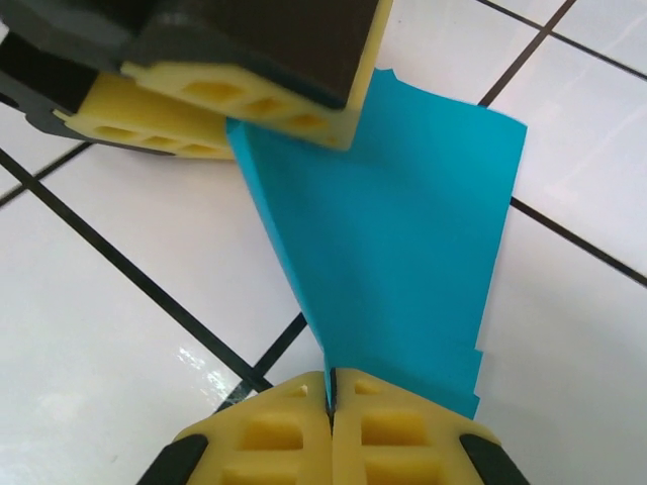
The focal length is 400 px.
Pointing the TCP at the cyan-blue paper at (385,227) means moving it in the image up.
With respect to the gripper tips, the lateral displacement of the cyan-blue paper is 1.8 centimeters to the right.
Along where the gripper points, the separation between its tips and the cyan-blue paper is 4.8 centimeters.
